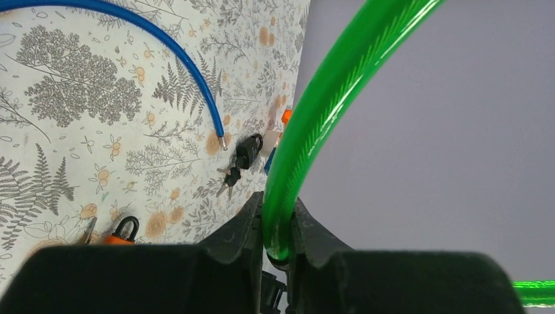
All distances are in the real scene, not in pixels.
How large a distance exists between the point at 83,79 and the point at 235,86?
29.3cm

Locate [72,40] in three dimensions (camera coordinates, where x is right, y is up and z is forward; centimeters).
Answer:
(-20.0, 11.6, 26.9)

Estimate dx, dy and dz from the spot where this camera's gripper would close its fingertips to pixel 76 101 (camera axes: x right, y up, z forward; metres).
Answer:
(-0.204, 0.078, 0.134)

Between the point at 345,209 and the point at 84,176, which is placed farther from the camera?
the point at 345,209

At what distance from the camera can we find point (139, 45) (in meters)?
0.336

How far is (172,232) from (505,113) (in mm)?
790

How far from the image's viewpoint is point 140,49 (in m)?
0.339

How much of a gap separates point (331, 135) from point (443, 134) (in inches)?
11.58

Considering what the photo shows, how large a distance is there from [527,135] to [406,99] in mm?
282

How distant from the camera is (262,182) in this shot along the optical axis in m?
0.761

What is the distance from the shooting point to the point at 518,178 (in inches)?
26.33

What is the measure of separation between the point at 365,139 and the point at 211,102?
49.0cm

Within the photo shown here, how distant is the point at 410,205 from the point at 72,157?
0.757m

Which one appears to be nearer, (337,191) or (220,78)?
(220,78)

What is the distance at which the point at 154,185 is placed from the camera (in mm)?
405

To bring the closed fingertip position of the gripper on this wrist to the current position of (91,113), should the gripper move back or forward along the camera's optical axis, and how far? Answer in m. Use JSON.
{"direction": "forward", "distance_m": 0.150}

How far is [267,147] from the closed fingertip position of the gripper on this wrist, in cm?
53.6

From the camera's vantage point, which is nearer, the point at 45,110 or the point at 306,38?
the point at 45,110

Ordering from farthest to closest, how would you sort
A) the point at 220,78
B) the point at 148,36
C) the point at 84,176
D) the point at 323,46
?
the point at 323,46, the point at 220,78, the point at 148,36, the point at 84,176

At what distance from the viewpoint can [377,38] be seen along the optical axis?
0.064 m

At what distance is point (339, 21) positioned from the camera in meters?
0.815

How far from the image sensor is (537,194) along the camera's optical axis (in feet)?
2.151

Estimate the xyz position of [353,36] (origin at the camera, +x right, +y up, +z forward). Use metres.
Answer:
(0.017, 0.029, 0.066)

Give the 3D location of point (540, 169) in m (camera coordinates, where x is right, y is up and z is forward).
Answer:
(0.613, -0.023, 0.651)

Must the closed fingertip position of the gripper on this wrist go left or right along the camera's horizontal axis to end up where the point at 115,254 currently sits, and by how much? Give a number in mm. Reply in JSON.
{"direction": "left", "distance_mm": 18}

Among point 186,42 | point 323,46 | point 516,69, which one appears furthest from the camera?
point 323,46

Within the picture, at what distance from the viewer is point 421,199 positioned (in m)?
0.755
